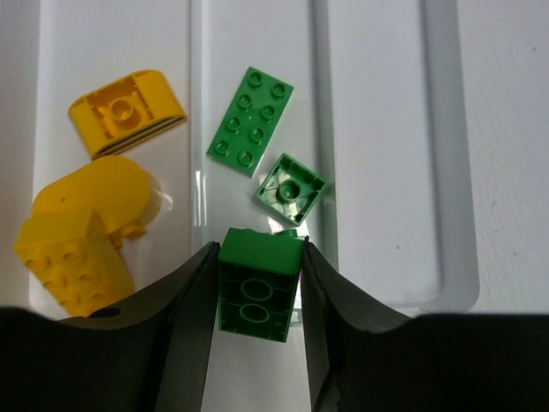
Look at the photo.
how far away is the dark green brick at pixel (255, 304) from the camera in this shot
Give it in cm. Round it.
Roughly 14 centimeters from the viewpoint.
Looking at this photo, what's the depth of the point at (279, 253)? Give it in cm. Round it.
Its depth is about 13 centimeters.
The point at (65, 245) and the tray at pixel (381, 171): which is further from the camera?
The more distant is the tray at pixel (381, 171).
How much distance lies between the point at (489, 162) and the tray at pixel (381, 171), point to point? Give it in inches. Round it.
Estimated: 3 inches.
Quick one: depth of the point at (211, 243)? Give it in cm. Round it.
Its depth is about 14 centimeters.
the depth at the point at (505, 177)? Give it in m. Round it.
Roughly 0.24 meters.
